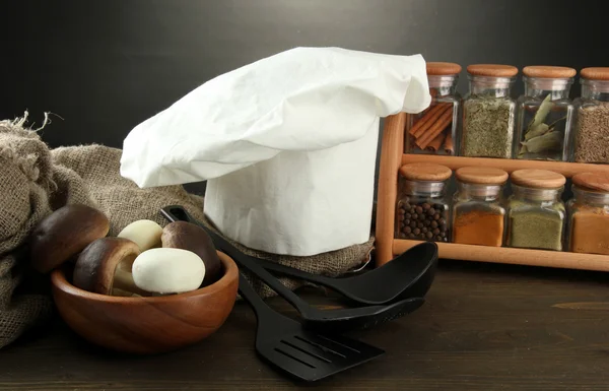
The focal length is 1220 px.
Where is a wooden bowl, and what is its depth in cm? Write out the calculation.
Position in the image: (146, 314)
Edges: (61, 316), (231, 308)
Size in the image = sqrt((231 - 61)**2 + (316 - 308)**2) = 170 px
Real size ~ 15.6 cm
Depth = focal length * real size / size in the image = 1220 * 15.6 / 170 = 112.0 cm
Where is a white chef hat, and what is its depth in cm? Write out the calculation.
Position in the image: (282, 145)
Edges: (124, 176), (428, 103)
Size in the image = sqrt((428 - 124)**2 + (176 - 103)**2) = 313 px
Real size ~ 32.6 cm
Depth = focal length * real size / size in the image = 1220 * 32.6 / 313 = 127.1 cm
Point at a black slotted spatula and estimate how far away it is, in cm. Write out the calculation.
Position in the image: (301, 343)
Edges: (239, 291), (352, 367)
Size in the image = sqrt((352 - 239)**2 + (367 - 291)**2) = 136 px
Real size ~ 12.9 cm
Depth = focal length * real size / size in the image = 1220 * 12.9 / 136 = 115.7 cm
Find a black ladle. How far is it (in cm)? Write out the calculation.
Position in the image: (367, 283)
Edges: (162, 212), (430, 285)
Size in the image = sqrt((430 - 162)**2 + (285 - 212)**2) = 278 px
Real size ~ 29.3 cm
Depth = focal length * real size / size in the image = 1220 * 29.3 / 278 = 128.6 cm
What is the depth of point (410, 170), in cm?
139.4
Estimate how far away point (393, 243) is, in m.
1.405
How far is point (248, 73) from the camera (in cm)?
126.0
